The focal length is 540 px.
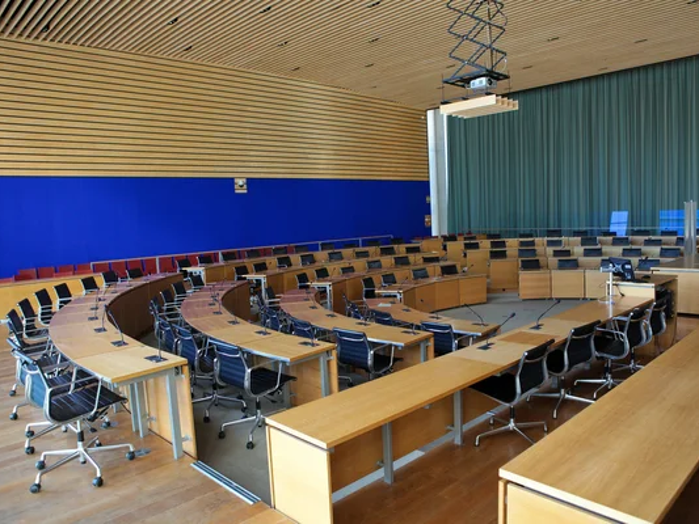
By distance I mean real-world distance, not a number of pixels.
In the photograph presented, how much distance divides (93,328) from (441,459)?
12.6ft

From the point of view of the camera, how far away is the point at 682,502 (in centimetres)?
340

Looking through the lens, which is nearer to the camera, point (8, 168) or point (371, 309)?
point (371, 309)

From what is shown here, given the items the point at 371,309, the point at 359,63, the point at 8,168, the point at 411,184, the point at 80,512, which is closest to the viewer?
the point at 80,512

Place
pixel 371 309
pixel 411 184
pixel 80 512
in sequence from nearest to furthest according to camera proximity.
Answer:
pixel 80 512 < pixel 371 309 < pixel 411 184

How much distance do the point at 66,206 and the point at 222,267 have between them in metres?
3.63

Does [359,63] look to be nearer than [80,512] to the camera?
No

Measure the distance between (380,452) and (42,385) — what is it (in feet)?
8.22

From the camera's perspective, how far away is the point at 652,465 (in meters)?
2.28

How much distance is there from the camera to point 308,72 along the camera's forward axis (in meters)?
14.1

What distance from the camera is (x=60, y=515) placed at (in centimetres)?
348

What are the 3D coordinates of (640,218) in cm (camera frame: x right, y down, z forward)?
(863, -130, 1582)

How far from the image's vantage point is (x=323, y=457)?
2.88 metres

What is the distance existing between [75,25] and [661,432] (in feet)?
37.2

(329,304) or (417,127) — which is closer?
(329,304)

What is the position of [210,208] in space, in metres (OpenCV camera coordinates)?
(-3.47, -1.33, 13.67)

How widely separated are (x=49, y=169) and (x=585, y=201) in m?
14.7

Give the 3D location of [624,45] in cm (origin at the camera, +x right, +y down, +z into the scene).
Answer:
(640, -505, 1242)

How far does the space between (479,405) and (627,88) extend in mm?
14454

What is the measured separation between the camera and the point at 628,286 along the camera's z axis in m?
6.76

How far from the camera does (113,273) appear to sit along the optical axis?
970 cm

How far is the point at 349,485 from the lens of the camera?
3.77 metres

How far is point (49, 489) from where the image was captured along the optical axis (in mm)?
3825
